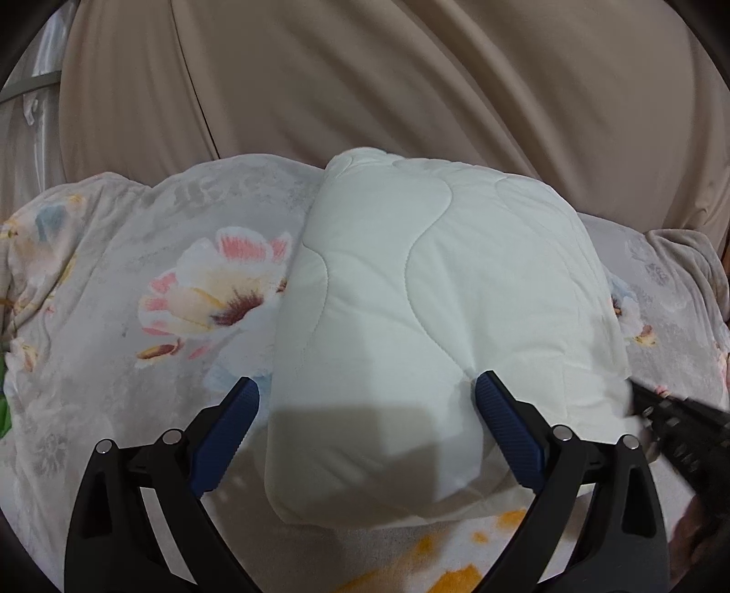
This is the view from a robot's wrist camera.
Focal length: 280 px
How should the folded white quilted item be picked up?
Grip a thick part of it gently but firmly and lift slowly so that it doesn't unfold.

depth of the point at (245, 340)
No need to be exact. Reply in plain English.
The point at (245, 340) lies at roughly 9 inches from the camera.

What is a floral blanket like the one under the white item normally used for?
Keeping warm in bed

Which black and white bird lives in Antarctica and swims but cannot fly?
A penguin

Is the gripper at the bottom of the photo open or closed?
The gripper is open, with its two jaws spread apart.

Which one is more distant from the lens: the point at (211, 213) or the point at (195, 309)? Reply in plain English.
Depth comparison of the point at (211, 213) and the point at (195, 309): the farther is the point at (211, 213).

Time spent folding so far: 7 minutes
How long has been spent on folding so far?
So far, 7 minutes have been spent on folding.

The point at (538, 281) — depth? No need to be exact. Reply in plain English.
The point at (538, 281) appears at a camera distance of 5 inches.

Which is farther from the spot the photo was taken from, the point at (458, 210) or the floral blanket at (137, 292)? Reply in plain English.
Of the pair the point at (458, 210) and the floral blanket at (137, 292), the one farther out is the floral blanket at (137, 292).

